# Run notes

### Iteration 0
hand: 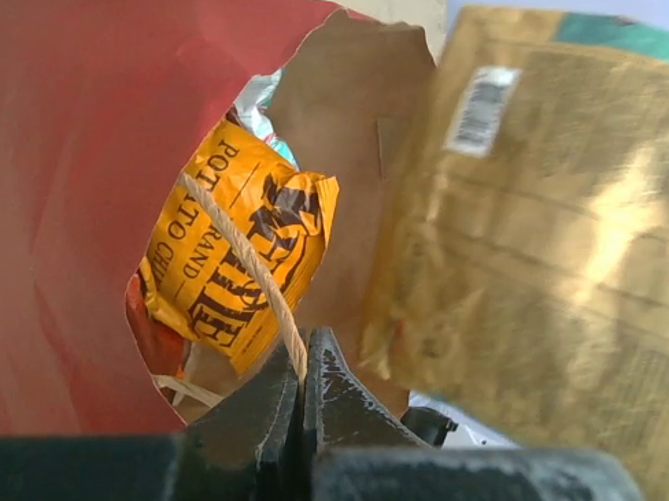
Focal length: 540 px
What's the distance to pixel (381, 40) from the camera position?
14.2 inches
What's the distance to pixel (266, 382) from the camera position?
3.9 inches
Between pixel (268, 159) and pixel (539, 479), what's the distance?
13.0 inches

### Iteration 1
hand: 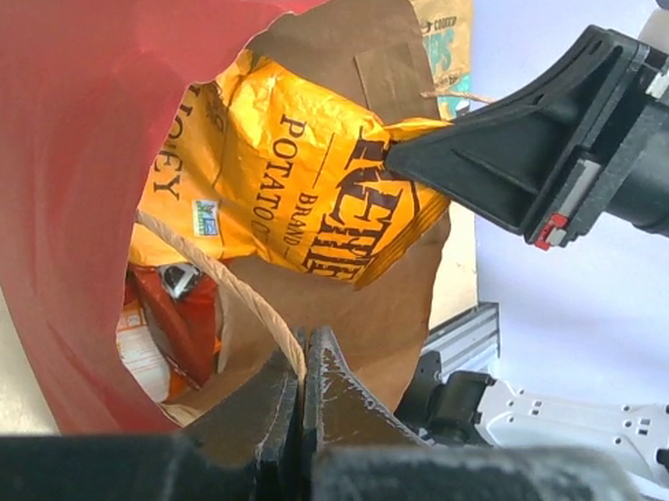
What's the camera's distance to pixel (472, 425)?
23.7 inches
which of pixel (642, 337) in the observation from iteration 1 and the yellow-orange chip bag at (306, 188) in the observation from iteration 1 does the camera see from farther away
pixel (642, 337) in the observation from iteration 1
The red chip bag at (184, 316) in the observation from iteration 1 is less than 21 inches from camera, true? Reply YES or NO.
YES

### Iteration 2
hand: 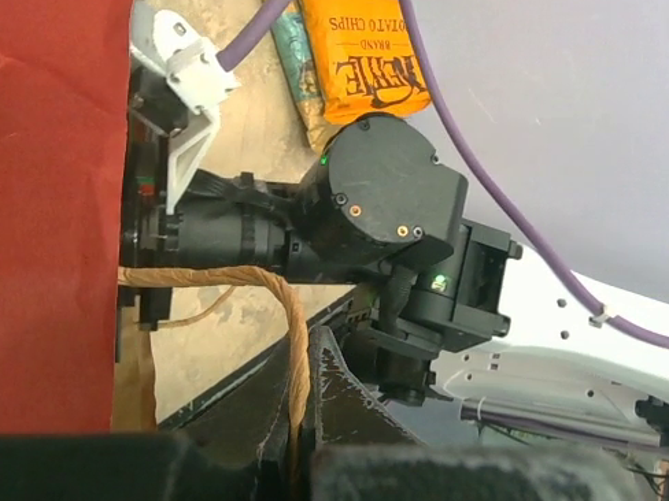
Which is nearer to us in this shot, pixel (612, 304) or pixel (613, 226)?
pixel (612, 304)
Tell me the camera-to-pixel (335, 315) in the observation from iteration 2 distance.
25.4 inches
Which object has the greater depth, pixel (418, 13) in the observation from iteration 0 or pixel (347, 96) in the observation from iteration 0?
pixel (418, 13) in the observation from iteration 0
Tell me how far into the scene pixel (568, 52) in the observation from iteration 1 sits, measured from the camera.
10.2 inches
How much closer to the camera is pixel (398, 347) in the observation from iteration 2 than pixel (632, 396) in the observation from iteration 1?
19.4 inches
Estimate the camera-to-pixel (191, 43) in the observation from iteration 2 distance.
7.9 inches
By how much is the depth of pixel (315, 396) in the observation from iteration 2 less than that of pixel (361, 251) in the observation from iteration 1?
8.6 inches
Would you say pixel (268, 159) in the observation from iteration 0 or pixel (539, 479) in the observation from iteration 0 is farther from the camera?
pixel (268, 159) in the observation from iteration 0
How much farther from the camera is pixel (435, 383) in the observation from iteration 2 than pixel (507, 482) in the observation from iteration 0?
19.7 inches
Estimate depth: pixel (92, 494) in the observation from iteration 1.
1.2 inches
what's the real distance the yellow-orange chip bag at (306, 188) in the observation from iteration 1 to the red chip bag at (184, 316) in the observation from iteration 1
6.1 inches
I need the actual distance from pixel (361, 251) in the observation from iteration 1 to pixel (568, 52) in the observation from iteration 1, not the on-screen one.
5.9 inches
